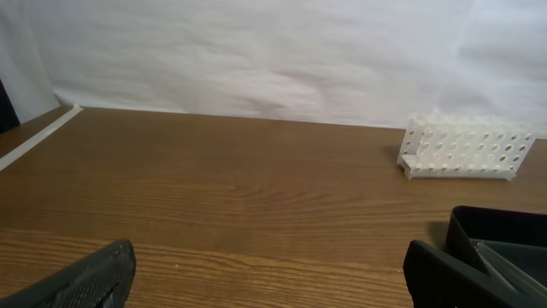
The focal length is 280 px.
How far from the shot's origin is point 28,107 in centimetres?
62.8

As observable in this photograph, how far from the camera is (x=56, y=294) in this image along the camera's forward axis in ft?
0.21

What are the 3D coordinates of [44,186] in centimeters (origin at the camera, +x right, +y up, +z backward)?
(-32.6, -4.6, -40.2)

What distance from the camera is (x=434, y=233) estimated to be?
1.125 ft

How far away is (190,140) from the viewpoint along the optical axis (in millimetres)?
537

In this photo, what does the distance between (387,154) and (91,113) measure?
658 mm

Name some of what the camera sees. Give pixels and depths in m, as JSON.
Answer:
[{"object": "pale strip", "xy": [38, 137], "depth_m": 0.533}, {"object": "rack", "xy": [464, 147], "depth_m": 0.422}]

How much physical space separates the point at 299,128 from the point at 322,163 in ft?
0.47

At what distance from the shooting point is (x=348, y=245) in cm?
32.2

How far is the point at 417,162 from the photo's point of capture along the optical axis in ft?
1.45

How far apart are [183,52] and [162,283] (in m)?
0.48

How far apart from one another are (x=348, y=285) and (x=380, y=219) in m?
0.12

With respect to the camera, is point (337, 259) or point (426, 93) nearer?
point (337, 259)

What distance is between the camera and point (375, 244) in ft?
1.07

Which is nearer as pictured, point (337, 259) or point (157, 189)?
point (337, 259)

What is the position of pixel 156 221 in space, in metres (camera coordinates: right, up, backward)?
(-0.139, -0.083, -0.348)

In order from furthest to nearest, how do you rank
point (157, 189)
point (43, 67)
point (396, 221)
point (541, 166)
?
point (43, 67)
point (541, 166)
point (157, 189)
point (396, 221)

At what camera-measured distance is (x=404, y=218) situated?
14.37 inches
